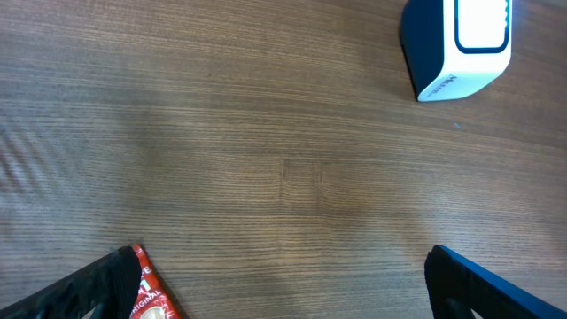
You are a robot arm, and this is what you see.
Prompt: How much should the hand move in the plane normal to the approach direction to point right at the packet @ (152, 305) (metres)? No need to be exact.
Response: 0.09 m to the left and 0.11 m down, then it's aligned.

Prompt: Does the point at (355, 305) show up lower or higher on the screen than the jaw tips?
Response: In the frame, the point at (355, 305) appears lower than the jaw tips.

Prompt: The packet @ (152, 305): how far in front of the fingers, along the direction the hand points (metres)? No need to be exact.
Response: Still 0.07 m.

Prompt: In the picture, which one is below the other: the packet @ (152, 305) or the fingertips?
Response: The packet @ (152, 305) appears below the fingertips in the picture.

